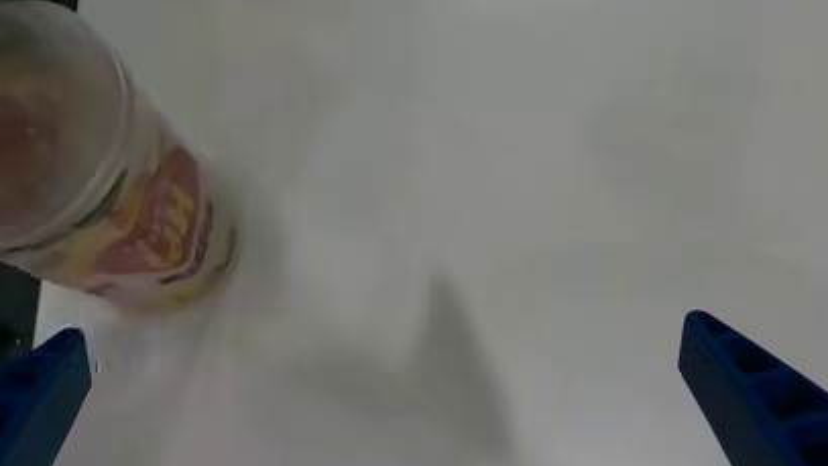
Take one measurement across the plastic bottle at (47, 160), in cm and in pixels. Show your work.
Real size ≈ 6.5 cm
Edge pixels: (11, 264), (94, 30)
Apparent size = sqrt((94 - 11)^2 + (264 - 30)^2) = 248 px
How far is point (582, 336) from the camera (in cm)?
32.3
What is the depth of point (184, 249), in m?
0.277
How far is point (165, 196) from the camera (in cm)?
24.8
